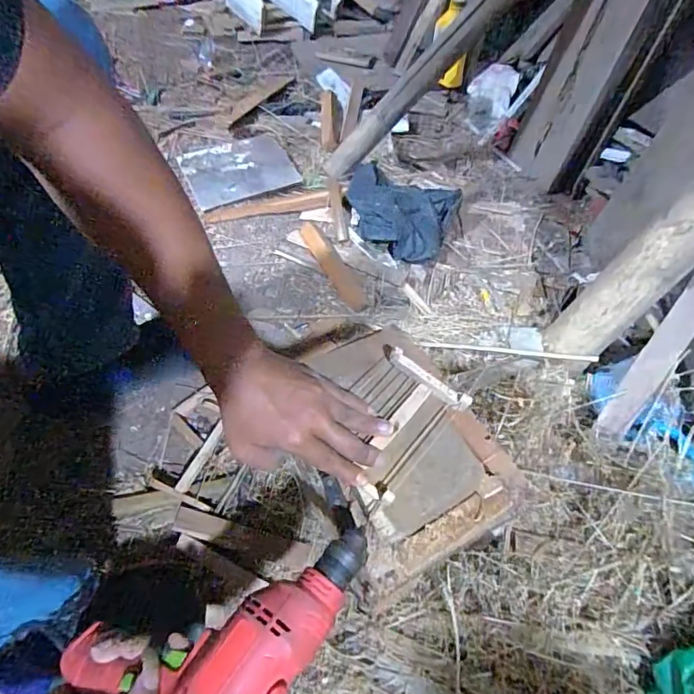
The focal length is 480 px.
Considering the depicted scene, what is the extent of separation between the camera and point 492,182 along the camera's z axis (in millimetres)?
1133

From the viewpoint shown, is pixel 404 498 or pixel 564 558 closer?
pixel 404 498

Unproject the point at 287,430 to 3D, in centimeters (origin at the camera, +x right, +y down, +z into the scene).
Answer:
(-5.1, 7.1, 41.4)

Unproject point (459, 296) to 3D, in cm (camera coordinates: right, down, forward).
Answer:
(21.1, -9.5, 90.9)

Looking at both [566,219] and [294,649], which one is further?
[566,219]

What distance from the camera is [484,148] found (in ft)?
4.027

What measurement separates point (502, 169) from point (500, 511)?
36.84 inches

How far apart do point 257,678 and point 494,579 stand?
314 mm

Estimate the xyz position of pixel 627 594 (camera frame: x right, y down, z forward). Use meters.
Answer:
(0.311, 0.274, 0.536)

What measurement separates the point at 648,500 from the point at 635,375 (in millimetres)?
184

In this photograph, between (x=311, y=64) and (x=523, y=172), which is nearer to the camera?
(x=523, y=172)

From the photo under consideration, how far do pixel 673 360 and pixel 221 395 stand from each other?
0.610 metres

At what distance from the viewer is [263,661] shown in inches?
13.87

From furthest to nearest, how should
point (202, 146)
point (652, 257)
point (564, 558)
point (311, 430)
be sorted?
point (202, 146) → point (652, 257) → point (564, 558) → point (311, 430)

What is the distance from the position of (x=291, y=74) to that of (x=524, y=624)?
1.438 m

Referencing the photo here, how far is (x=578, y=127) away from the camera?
1.090m

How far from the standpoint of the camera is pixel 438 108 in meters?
1.319

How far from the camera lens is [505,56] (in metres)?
1.321

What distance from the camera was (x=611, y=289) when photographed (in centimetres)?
68.5

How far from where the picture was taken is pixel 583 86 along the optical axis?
1066 millimetres

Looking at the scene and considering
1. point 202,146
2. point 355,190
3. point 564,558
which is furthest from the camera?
point 202,146

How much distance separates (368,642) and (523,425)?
0.315 meters

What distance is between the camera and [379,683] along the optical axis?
1.730 feet
